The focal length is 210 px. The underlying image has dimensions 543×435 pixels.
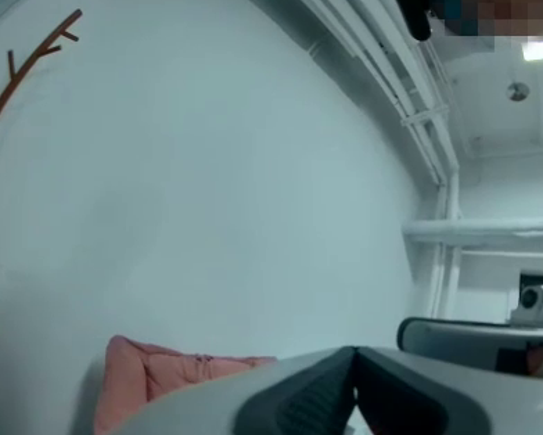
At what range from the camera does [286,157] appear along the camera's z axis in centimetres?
116.3

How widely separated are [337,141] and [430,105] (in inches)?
32.08

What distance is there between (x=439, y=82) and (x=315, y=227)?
167.6 cm

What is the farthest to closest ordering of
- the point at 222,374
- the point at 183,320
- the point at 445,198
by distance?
1. the point at 445,198
2. the point at 183,320
3. the point at 222,374

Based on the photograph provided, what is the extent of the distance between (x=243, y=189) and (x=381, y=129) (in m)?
1.428

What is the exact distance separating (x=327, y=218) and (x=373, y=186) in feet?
1.942

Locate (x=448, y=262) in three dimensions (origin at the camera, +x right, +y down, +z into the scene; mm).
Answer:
(1729, 421, 1539)

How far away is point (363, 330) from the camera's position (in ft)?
4.611

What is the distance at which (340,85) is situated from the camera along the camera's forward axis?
1.418 metres

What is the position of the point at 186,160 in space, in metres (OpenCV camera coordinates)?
(-0.365, -0.243, 0.918)

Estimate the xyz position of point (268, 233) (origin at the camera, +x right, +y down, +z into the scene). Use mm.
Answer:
(-19, 80, 1085)

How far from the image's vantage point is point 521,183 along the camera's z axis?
110.2cm

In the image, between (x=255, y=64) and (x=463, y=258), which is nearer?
(x=255, y=64)

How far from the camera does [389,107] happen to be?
1.774 m

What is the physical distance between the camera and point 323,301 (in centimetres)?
123.2

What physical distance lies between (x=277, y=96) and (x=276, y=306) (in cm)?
116.3

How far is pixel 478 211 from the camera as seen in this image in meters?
1.408

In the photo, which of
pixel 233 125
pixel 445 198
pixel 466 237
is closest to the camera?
pixel 233 125

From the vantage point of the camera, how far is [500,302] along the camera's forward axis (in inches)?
40.50

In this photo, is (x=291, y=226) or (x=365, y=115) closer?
(x=291, y=226)

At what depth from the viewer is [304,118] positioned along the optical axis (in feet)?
4.057

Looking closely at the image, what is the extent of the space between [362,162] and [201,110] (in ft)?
3.762

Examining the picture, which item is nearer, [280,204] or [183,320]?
[183,320]
